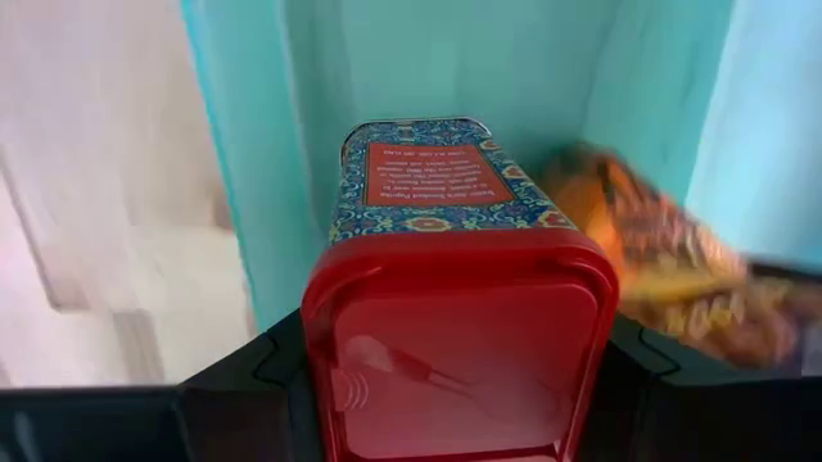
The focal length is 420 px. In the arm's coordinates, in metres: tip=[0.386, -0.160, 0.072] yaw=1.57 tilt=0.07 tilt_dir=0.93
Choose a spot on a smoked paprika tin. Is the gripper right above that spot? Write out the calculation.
Smoked paprika tin: at (464, 290)
Where the gripper would land: (449, 299)
Error right in the picture ≈ -0.004 m
Error up in the picture ≈ 0.027 m
Picture right, in the arm's axes = (cos(yaw), sin(yaw)) = (cos(1.57), sin(1.57)) = (0.001, 1.000)
Picture up, in the arm's axes = (-sin(yaw), cos(yaw)) = (-1.000, 0.001)
Move = error right × picture right + error up × picture up = -0.004 × (0.001, 1.000) + 0.027 × (-1.000, 0.001) = (-0.027, -0.004) m
New position = tip + move = (0.386, -0.160) + (-0.027, -0.004) = (0.359, -0.164) m
Distance to move = √((-0.027)² + (-0.004)²) = 0.027 m
Lined up (within 0.02 m)? 0.027 ≥ 0.02, so no
